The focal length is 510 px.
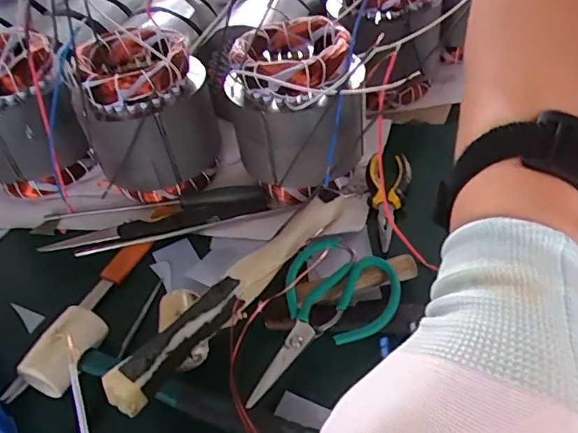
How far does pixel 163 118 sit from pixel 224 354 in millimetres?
260

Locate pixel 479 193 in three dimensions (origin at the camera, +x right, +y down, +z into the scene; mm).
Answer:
(77, -9, 205)

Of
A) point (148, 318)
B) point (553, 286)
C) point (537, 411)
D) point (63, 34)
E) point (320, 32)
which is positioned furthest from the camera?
point (63, 34)

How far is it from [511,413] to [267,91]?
1.402ft

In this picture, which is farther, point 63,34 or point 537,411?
point 63,34

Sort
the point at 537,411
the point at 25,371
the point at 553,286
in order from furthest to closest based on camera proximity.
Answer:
1. the point at 25,371
2. the point at 553,286
3. the point at 537,411

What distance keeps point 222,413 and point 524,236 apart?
319 mm

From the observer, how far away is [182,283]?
543mm

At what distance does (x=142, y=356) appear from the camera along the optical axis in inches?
15.89

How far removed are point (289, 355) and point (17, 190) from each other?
17.63 inches

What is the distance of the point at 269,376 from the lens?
432 mm

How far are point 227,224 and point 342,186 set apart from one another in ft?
0.49

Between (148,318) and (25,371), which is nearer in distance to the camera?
(25,371)

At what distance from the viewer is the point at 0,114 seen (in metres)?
0.58

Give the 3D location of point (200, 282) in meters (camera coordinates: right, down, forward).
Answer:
(-0.095, 0.071, 0.544)

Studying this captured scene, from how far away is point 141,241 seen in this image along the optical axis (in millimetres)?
585

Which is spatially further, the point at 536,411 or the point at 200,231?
the point at 200,231

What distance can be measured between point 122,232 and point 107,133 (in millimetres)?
115

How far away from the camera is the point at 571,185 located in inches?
7.86

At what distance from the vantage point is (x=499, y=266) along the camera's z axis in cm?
18.1

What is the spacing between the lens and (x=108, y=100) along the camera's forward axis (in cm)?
54.0

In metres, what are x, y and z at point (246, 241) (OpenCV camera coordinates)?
(-0.049, 0.029, 0.586)

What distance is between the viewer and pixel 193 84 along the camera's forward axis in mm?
583
